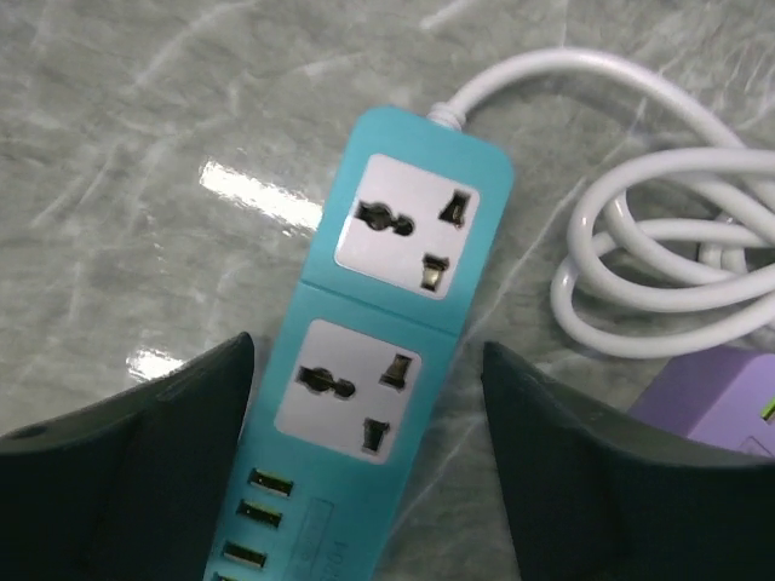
If the image is turned a quarter turn clockwise, does the purple power strip @ (711, 396) end up higher or lower than the blue power strip @ (367, 341)?
Answer: Lower.
If the arm adds an item to the right end of the row formed by the purple power strip @ (711, 396) and the blue power strip @ (367, 341), which one does it go next to, the purple power strip @ (711, 396) or the blue power strip @ (367, 341)?
Answer: The purple power strip.
